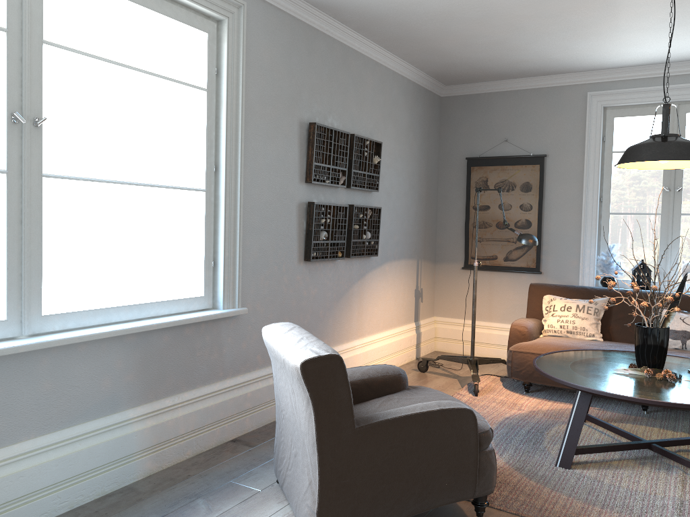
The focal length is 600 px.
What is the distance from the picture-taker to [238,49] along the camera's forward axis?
345 cm

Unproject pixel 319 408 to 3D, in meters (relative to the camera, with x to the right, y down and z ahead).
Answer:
(-0.10, 0.58, 2.25)

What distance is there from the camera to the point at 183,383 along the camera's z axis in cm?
323

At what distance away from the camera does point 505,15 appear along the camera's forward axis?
4069 mm

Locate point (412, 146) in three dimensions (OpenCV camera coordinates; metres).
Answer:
(0.63, -1.02, 5.64)

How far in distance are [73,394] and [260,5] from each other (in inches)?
96.7

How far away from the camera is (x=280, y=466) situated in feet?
9.20

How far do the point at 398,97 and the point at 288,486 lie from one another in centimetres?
370

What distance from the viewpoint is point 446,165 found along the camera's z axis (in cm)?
620

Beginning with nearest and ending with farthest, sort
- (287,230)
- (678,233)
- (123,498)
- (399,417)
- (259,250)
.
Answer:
1. (399,417)
2. (123,498)
3. (259,250)
4. (287,230)
5. (678,233)

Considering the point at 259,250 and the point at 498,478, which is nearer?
the point at 498,478

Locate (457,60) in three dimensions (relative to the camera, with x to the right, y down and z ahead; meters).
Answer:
(0.97, -1.68, 5.18)

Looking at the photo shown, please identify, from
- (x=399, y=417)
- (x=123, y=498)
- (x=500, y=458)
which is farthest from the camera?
(x=500, y=458)

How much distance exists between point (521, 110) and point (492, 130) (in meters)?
0.32

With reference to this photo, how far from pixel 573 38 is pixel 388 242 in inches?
85.8

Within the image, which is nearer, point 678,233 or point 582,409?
point 582,409

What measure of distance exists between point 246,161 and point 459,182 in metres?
3.10

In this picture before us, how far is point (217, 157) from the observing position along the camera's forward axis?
344 cm

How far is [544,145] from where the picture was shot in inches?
224

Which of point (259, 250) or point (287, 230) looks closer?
point (259, 250)

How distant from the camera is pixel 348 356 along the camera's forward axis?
15.4ft

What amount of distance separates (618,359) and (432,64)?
2.99 metres

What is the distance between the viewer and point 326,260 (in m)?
4.42
